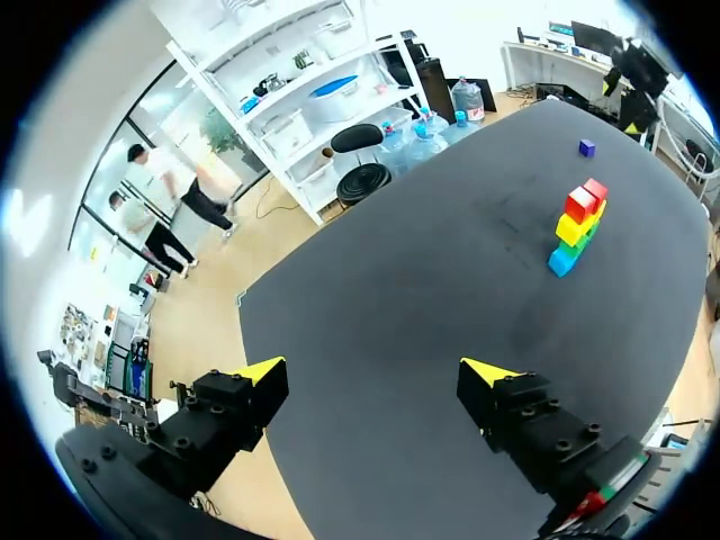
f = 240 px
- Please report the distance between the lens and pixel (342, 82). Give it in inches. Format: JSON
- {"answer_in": 43.4}
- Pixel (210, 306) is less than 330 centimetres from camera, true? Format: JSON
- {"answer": true}
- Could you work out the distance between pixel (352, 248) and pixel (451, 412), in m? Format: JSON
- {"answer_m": 0.321}
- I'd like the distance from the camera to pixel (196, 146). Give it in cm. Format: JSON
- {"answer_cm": 199.4}
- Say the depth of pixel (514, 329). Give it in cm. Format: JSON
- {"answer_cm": 26.2}
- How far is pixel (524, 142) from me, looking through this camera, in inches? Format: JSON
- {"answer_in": 16.0}
